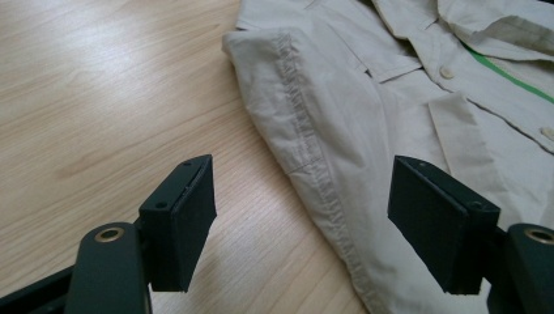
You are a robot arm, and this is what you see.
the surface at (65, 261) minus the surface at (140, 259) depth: 5 cm
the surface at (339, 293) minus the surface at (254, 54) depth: -2 cm
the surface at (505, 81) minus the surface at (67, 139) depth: 7 cm
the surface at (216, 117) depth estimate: 16 cm
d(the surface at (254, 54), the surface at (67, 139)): 10 cm
